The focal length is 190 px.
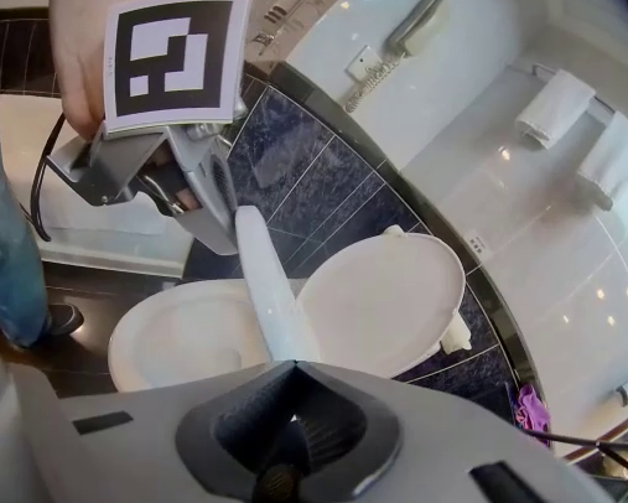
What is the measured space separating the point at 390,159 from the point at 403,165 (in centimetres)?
8.3

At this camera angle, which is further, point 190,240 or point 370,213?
point 370,213

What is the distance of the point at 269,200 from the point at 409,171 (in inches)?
21.63

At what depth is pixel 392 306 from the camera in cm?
43.8

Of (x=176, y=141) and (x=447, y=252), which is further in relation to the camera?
(x=447, y=252)

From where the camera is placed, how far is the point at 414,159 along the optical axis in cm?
67.2

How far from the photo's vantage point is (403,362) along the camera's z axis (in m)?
0.37

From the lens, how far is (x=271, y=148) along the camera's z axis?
0.48 metres

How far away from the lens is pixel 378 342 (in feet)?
1.39

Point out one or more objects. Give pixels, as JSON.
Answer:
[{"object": "bowl", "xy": [126, 343]}]

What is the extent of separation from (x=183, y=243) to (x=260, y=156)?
454 millimetres

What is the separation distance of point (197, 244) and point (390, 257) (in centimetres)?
66.8

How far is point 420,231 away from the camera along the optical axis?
62.2 centimetres

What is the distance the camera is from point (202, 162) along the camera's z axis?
0.372 ft

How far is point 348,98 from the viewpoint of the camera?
42.9 centimetres

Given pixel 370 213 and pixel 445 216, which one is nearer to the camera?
pixel 445 216

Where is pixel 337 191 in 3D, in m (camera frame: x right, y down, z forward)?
(0.091, -0.228, 0.698)

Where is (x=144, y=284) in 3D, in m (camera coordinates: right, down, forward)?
(-0.736, 0.131, 0.619)
